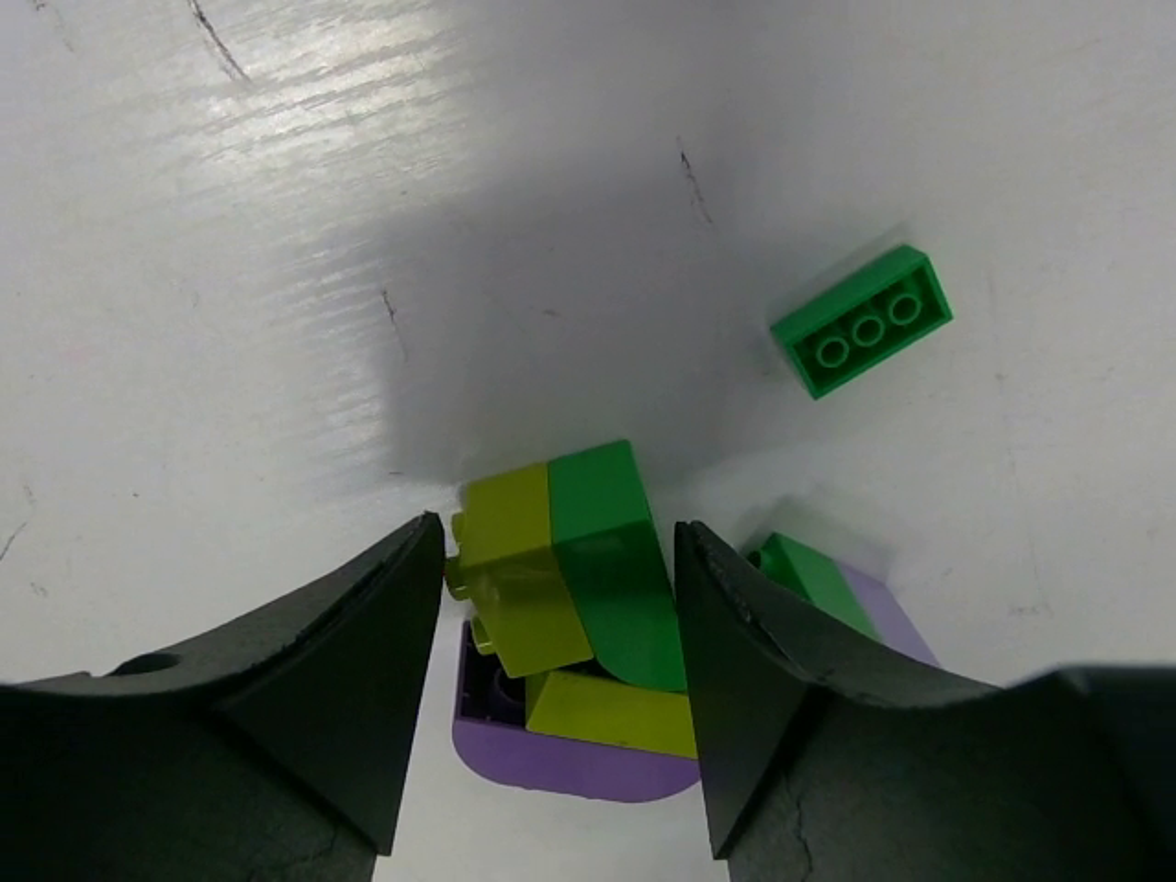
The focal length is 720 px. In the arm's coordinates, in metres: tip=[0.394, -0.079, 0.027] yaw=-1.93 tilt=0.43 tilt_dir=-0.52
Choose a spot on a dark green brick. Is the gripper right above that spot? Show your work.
Dark green brick: pixel (616, 561)
Spot straight below the gripper: (557, 531)
Error right in the picture ≈ 0.011 m
Error up in the picture ≈ -0.001 m
Picture right, in the arm's axes = (cos(yaw), sin(yaw)) = (cos(-1.93), sin(-1.93)) = (-0.352, -0.936)
Picture up, in the arm's axes = (-sin(yaw), cos(yaw)) = (0.936, -0.352)
Move = error right * picture right + error up * picture up = 0.011 * (-0.352, -0.936) + (-0.001) * (0.936, -0.352) = (-0.005, -0.010) m
Goal = tip + move = (0.394, -0.079) + (-0.005, -0.010) = (0.389, -0.089) m
Length of the move = sqrt((-0.005)^2 + (-0.010)^2) = 0.011 m
Lined up (within 0.02 m)? 0.011 < 0.02, so yes
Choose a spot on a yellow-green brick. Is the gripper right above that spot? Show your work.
Yellow-green brick: pixel (511, 570)
Spot straight below the gripper: (557, 531)
Error right in the picture ≈ -0.009 m
Error up in the picture ≈ -0.004 m
Picture right, in the arm's axes = (cos(yaw), sin(yaw)) = (cos(-1.93), sin(-1.93)) = (-0.352, -0.936)
Picture up, in the arm's axes = (-sin(yaw), cos(yaw)) = (0.936, -0.352)
Move = error right * picture right + error up * picture up = -0.009 * (-0.352, -0.936) + (-0.004) * (0.936, -0.352) = (-0.001, 0.010) m
Goal = tip + move = (0.394, -0.079) + (-0.001, 0.010) = (0.393, -0.069) m
Length of the move = sqrt((-0.001)^2 + 0.010^2) = 0.010 m
Lined up (within 0.02 m)? 0.010 < 0.02, so yes
